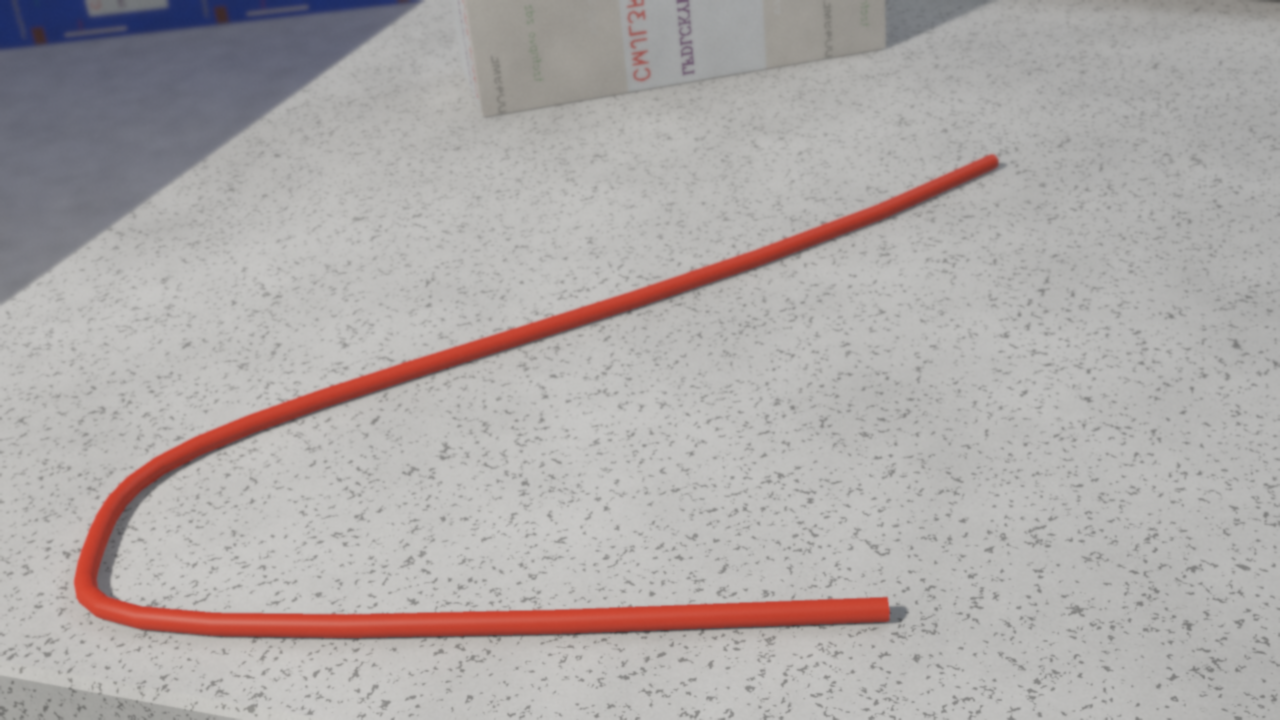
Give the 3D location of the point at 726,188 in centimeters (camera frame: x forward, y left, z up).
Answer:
(50.9, -2.8, 5.5)

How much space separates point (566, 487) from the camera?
1.212 feet

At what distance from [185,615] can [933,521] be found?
16.0 cm

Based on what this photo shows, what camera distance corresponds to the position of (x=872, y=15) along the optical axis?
0.601 meters

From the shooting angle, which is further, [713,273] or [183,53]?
[183,53]

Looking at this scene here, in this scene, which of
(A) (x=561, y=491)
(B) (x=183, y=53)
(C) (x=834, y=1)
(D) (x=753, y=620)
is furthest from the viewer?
(B) (x=183, y=53)

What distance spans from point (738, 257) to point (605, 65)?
159 mm

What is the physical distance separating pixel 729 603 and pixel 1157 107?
0.976 ft

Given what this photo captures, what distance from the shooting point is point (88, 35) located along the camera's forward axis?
3.120 meters

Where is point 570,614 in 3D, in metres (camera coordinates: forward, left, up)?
(0.321, 0.014, -0.051)

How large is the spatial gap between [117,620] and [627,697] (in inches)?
4.46

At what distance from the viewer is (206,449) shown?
39.5 cm

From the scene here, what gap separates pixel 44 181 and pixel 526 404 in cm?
228.4

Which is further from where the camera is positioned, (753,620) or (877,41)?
(877,41)

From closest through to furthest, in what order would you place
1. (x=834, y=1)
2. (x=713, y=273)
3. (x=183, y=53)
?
1. (x=713, y=273)
2. (x=834, y=1)
3. (x=183, y=53)

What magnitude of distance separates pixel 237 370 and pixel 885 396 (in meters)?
0.175

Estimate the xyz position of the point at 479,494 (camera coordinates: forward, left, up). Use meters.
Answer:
(0.370, 0.037, -0.031)

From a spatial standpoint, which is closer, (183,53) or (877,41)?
(877,41)

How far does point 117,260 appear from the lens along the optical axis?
505 mm

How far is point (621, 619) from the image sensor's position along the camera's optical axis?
319 mm

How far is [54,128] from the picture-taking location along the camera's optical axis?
2.694 meters

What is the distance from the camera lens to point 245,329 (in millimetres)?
454

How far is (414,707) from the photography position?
30.8 centimetres
